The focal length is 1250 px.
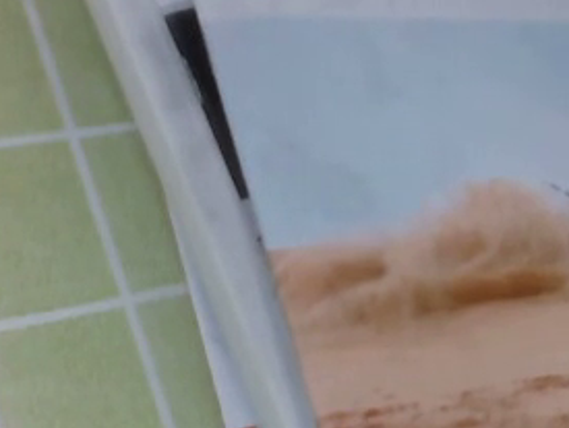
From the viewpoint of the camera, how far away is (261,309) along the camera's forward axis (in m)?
0.280

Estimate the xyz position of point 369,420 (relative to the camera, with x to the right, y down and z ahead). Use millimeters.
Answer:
(19, 45, 271)

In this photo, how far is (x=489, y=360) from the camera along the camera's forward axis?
28.8 centimetres

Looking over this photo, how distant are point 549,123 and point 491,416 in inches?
3.41

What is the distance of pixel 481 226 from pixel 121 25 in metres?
0.098

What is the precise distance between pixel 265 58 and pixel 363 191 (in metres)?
0.039

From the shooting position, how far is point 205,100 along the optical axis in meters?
0.295

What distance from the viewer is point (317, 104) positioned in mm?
302

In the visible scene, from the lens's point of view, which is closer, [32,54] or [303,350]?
[303,350]

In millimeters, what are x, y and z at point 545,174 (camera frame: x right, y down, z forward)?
(66, -10, 319)

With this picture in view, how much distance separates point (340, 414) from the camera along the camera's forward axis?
270mm

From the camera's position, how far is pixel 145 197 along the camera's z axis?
0.326 m

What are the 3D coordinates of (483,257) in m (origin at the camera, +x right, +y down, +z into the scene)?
(0.048, 0.010, 0.300)

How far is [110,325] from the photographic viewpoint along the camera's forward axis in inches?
12.12

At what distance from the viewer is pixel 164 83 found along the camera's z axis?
0.295m

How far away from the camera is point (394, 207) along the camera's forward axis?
29.7cm

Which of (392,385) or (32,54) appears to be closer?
(392,385)

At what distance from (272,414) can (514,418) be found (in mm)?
57

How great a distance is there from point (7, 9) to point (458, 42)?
0.118 metres

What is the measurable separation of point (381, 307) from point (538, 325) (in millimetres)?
41
